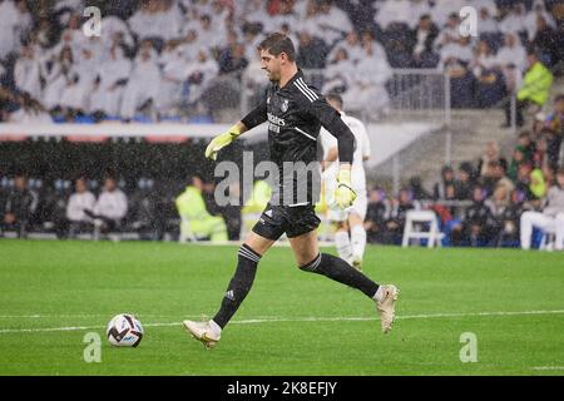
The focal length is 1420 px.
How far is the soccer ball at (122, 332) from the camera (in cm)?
1200.0
